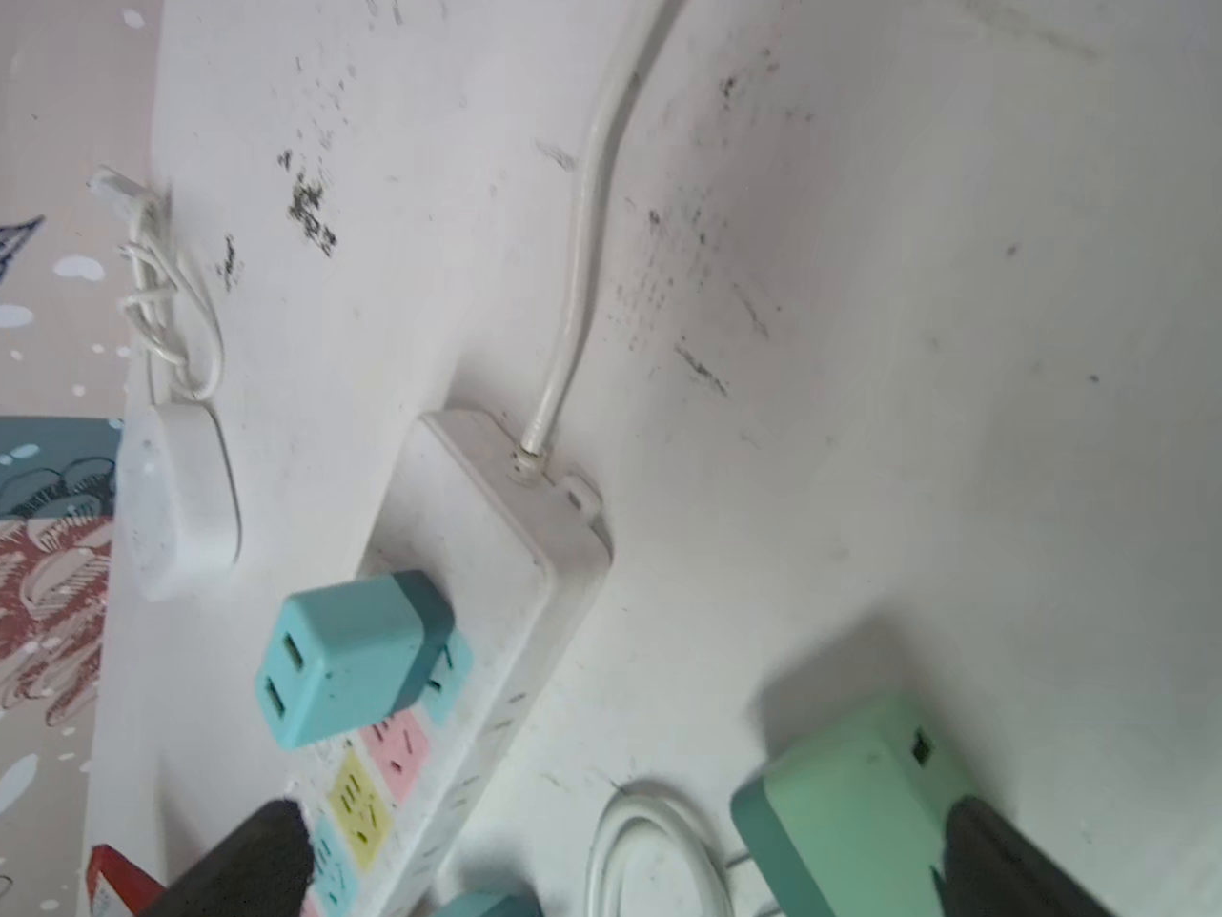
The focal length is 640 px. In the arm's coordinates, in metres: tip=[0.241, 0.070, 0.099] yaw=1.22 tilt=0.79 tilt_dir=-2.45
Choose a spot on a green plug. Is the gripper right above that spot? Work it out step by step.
Green plug: at (852, 831)
Spot straight below the gripper: (846, 651)
Error right in the picture ≈ 0.012 m
Error up in the picture ≈ -0.025 m
Picture right, in the arm's axes = (cos(yaw), sin(yaw)) = (cos(1.22), sin(1.22)) = (0.344, 0.939)
Picture up, in the arm's axes = (-sin(yaw), cos(yaw)) = (-0.939, 0.344)
Move = error right × picture right + error up × picture up = 0.012 × (0.344, 0.939) + (-0.025) × (-0.939, 0.344) = (0.028, 0.003) m
Goal = tip + move = (0.241, 0.070) + (0.028, 0.003) = (0.269, 0.073) m
Length of the move = √(0.028² + 0.003²) = 0.028 m
Lined up (within 0.02 m)? 0.028 ≥ 0.02, so no
